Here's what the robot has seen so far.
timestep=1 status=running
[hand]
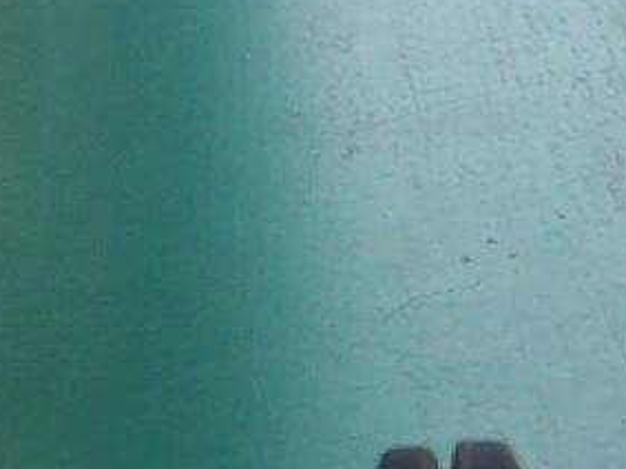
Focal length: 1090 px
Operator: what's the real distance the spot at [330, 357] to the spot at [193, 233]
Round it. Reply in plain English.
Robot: Best guess: 9 cm.
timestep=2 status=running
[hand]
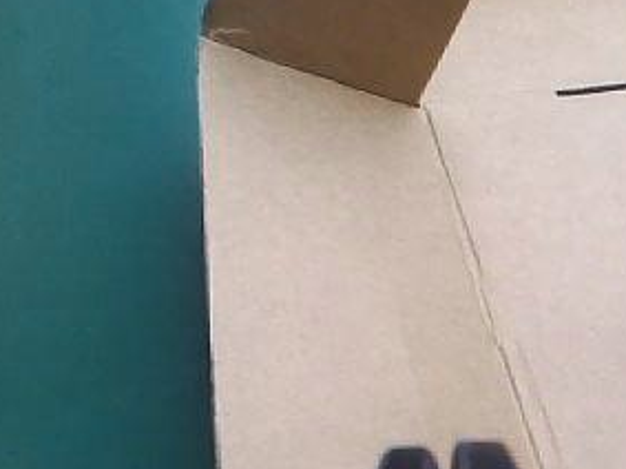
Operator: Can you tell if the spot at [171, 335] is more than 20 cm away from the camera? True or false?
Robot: true
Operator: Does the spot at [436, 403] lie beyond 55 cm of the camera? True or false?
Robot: false
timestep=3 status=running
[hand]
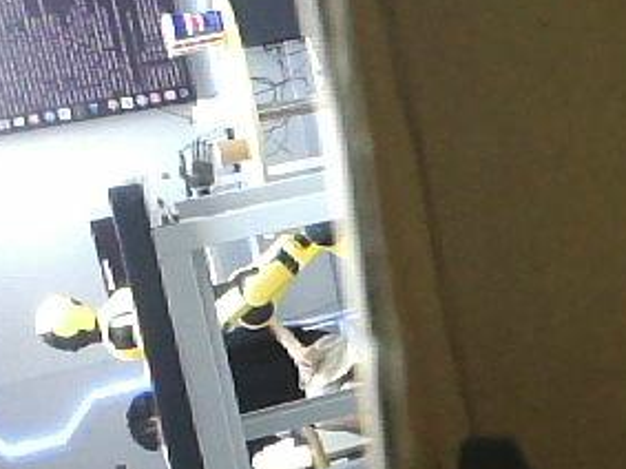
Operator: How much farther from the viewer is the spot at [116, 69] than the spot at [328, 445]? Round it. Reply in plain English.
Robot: The spot at [116, 69] is 159 cm farther back.
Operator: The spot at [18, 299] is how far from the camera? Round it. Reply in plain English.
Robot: It's roughly 487 cm from the lens.
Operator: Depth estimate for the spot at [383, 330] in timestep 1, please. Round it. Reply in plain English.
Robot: About 38 cm from the camera.
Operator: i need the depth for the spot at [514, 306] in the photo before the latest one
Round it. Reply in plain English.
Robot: I'd estimate 38 cm.
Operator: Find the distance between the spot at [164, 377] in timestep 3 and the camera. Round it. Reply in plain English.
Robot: Depth: 169 cm.
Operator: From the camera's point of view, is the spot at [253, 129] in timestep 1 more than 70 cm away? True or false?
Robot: false
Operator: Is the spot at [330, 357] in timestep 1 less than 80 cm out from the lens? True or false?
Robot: true
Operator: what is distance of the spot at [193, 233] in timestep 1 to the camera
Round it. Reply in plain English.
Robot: The spot at [193, 233] in timestep 1 sits about 42 cm away.
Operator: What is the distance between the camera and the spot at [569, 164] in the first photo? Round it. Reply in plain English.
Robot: It's about 43 cm away.
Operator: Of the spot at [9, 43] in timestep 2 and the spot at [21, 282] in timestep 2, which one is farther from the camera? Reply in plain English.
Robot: The spot at [9, 43] in timestep 2 is more distant.
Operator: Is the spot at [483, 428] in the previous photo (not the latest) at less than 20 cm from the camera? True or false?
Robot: false
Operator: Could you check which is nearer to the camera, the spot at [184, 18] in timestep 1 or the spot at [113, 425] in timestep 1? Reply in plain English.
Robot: the spot at [113, 425] in timestep 1
